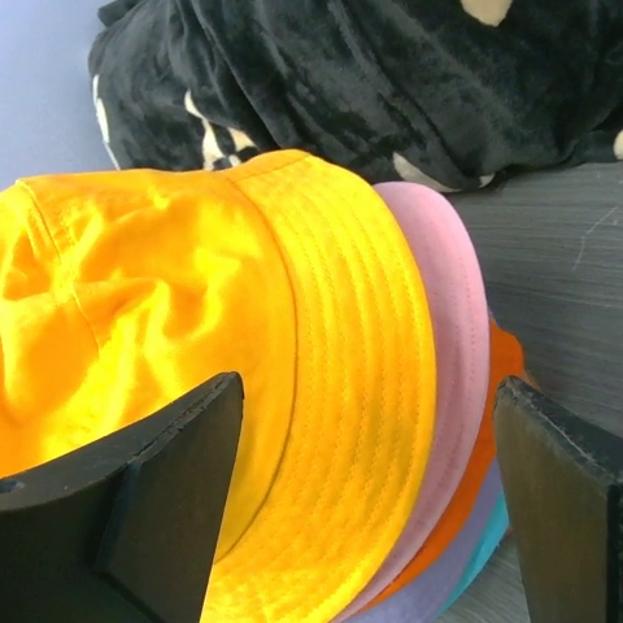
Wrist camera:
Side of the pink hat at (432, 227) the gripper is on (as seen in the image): left
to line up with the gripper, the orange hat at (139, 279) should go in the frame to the right.
